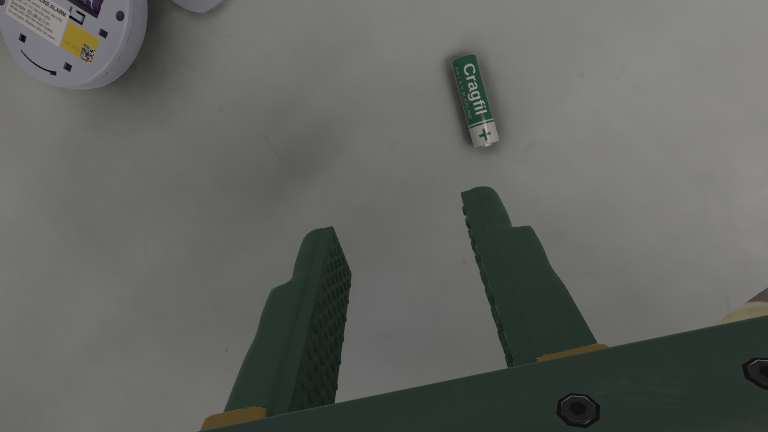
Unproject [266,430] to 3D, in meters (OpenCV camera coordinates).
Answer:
(-0.016, 0.030, 0.066)

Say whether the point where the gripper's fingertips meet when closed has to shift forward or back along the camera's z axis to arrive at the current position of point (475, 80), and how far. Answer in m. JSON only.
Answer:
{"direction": "forward", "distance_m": 0.102}

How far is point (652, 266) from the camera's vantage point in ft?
0.84

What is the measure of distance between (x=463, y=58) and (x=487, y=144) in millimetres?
48

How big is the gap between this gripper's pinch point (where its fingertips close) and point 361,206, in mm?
143

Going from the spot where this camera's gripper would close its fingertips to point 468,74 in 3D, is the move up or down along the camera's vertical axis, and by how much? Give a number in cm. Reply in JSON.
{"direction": "up", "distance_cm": 8.3}

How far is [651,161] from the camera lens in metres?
0.25

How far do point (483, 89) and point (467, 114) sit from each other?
16 mm

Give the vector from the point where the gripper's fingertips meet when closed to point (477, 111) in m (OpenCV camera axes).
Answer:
(0.044, -0.063, 0.103)

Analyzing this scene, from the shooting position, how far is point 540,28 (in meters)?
0.26

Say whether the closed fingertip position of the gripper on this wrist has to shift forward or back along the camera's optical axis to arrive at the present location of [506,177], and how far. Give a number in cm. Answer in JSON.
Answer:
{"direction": "forward", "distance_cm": 11.7}

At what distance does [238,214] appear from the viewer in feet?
1.03

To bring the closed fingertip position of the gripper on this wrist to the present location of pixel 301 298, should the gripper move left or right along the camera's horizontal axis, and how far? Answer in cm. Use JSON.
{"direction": "left", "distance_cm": 2.7}

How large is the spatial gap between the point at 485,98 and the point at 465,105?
0.037 ft

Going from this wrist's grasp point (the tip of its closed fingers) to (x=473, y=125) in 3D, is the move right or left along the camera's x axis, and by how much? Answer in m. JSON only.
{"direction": "right", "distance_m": 0.043}

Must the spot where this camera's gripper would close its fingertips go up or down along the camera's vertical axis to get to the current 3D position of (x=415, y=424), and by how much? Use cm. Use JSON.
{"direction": "down", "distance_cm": 2.0}

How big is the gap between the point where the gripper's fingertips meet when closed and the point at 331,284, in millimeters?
33

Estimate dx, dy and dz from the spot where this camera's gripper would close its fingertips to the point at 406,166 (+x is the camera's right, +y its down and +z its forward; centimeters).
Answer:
(0.7, -3.6, 13.0)

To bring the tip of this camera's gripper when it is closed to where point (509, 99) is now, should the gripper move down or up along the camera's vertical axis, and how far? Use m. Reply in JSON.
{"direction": "up", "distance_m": 0.071}

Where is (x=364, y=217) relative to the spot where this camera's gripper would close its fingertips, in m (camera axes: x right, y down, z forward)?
(-0.019, -0.005, 0.141)
